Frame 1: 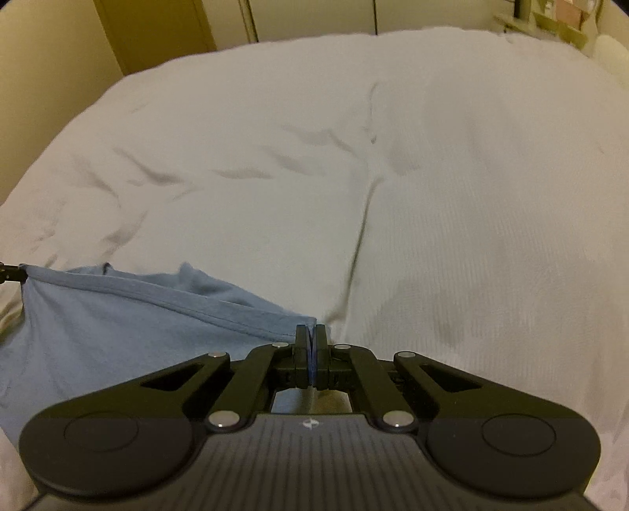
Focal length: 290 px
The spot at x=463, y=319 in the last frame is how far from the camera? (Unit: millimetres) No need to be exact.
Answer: 220 mm
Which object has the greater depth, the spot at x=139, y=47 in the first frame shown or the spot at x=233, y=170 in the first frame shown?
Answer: the spot at x=139, y=47 in the first frame shown
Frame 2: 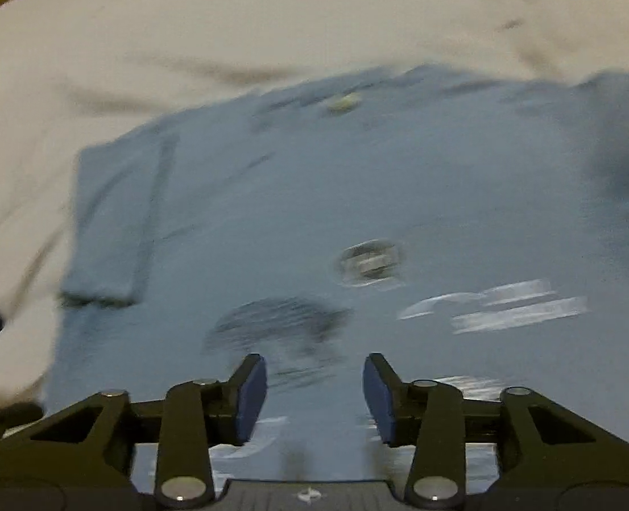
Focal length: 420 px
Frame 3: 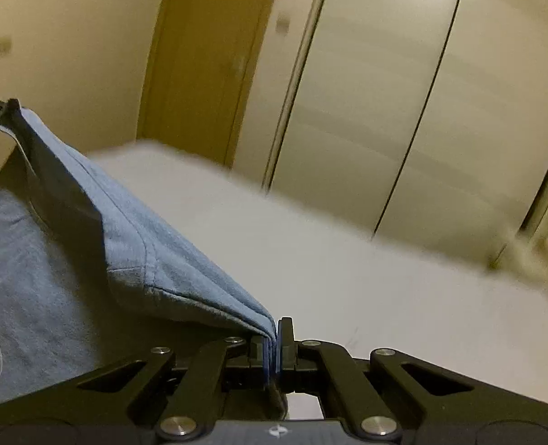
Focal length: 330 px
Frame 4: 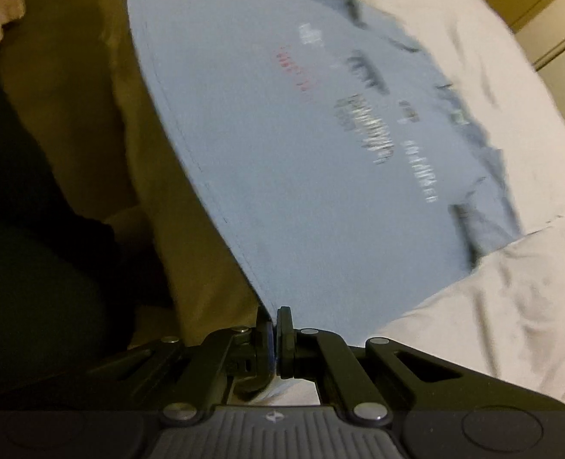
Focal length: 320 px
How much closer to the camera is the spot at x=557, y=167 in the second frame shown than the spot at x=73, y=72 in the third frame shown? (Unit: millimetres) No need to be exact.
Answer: 1396 mm
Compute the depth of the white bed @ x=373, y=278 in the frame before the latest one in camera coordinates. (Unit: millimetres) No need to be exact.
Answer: 960 mm
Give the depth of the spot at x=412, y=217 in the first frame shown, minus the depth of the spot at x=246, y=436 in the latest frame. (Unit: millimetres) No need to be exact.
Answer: 244 mm
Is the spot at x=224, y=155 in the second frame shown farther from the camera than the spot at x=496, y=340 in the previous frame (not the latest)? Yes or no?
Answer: no
